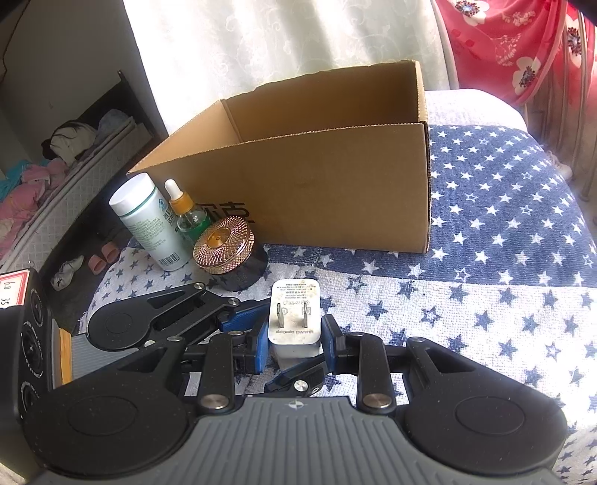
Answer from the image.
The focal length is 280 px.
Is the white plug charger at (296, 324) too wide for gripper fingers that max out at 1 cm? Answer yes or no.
yes
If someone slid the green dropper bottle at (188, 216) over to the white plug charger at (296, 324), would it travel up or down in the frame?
down
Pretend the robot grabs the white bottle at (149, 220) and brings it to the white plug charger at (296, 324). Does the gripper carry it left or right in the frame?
right
